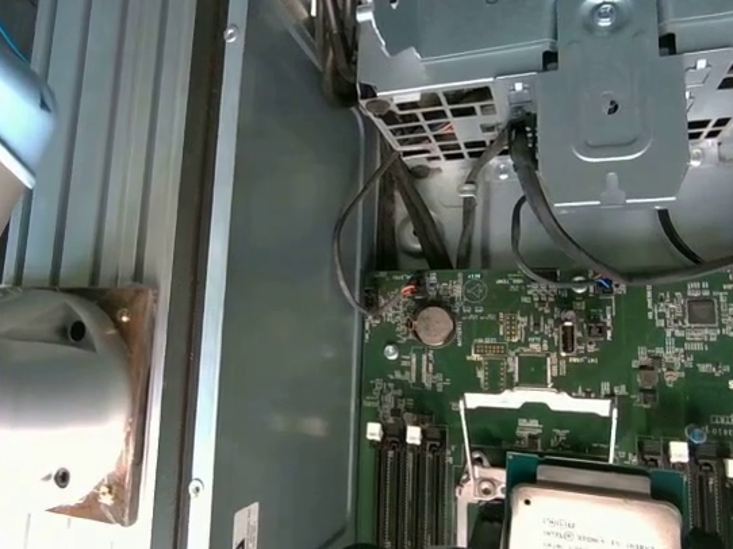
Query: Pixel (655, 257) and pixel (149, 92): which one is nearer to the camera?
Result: pixel (655, 257)
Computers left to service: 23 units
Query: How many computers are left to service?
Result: There are 23 units left to service.
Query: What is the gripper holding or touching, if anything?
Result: The gripper's fingers can't be clearly made out here, so it isn't possible to tell whether it is holding or touching anything.
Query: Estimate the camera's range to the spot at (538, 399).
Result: 255 millimeters
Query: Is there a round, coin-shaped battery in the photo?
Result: Yes, there is a round, coin-shaped battery in view.
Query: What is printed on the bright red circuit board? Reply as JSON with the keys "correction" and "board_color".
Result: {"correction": "The circuit board is not red.", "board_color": "green"}
